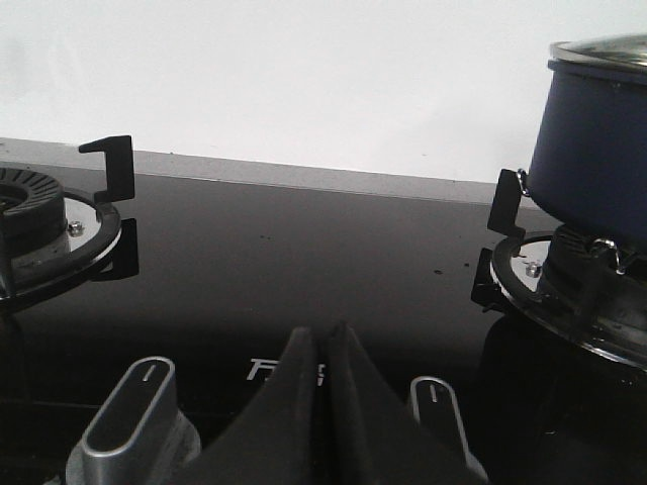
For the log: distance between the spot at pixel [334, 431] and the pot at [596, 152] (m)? 0.239 m
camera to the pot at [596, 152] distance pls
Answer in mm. 261 mm
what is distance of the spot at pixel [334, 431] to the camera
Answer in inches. 3.1 in
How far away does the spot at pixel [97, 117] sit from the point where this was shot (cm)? 55.6 cm
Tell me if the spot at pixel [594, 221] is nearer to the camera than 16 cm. no
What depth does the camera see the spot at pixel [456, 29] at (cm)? 51.5 cm
